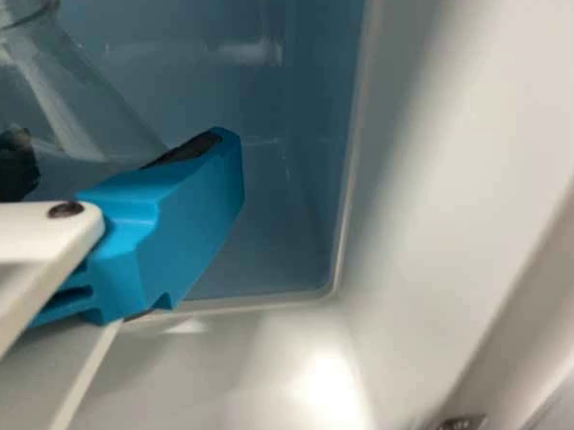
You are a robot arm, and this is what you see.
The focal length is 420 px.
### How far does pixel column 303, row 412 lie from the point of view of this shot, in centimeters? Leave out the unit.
15.1

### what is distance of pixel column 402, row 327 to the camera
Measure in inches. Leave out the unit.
4.6

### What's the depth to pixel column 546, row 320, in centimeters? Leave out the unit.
7.7

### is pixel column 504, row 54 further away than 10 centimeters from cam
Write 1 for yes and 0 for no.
0

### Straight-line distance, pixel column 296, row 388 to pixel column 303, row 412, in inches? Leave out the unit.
0.3

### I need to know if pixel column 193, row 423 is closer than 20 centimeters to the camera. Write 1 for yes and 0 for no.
1

